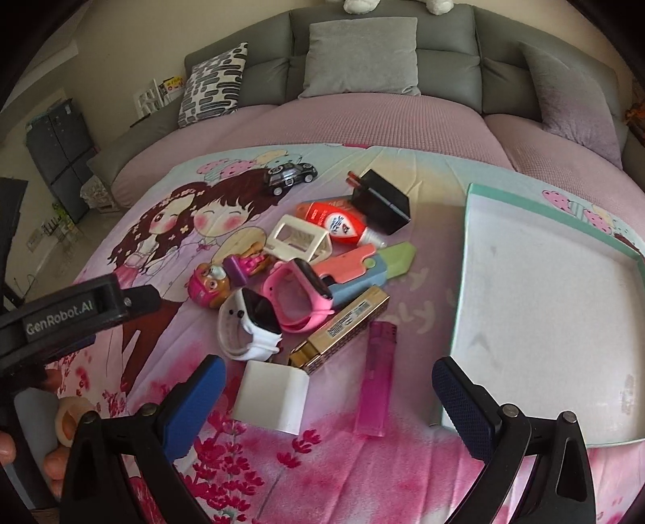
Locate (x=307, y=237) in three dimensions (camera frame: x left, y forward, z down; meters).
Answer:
(0.017, 0.209, -0.041)

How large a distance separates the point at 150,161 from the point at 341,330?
3.391 feet

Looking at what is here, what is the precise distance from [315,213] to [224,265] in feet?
0.297

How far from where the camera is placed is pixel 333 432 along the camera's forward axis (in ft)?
0.452

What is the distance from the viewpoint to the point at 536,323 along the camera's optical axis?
145mm

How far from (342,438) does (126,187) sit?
1232mm

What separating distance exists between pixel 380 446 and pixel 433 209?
0.747 ft

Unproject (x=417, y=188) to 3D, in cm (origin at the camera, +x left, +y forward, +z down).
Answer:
(-10.6, 26.4, -11.4)

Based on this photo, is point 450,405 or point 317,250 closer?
point 450,405

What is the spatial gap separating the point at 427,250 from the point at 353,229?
70 mm

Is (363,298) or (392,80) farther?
(392,80)

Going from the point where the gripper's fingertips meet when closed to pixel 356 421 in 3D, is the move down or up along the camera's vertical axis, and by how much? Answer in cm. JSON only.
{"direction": "down", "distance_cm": 4.8}

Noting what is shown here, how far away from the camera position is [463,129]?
40.1 cm

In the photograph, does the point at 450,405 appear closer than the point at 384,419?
Yes

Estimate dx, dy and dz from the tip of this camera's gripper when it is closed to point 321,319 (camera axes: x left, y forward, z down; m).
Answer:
(0.005, 0.037, -0.013)

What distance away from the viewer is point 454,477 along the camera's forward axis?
0.334ft

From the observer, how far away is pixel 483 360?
0.143 meters

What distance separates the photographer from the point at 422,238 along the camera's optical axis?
0.221 meters

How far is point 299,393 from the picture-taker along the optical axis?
14.1cm

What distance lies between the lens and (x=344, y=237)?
21.4 centimetres

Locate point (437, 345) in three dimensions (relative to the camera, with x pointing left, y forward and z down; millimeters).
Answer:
(-79, 161, 44)

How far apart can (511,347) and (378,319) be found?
107 mm

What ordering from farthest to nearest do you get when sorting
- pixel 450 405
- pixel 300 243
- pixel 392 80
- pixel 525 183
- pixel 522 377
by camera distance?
pixel 392 80
pixel 525 183
pixel 300 243
pixel 522 377
pixel 450 405

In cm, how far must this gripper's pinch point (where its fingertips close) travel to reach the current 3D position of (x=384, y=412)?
5.6

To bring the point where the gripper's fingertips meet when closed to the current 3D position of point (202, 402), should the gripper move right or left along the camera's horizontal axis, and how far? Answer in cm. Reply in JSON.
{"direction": "left", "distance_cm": 5.1}

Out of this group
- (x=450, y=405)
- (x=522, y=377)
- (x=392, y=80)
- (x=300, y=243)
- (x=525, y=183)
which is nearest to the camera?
(x=450, y=405)

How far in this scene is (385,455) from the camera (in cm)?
12.2
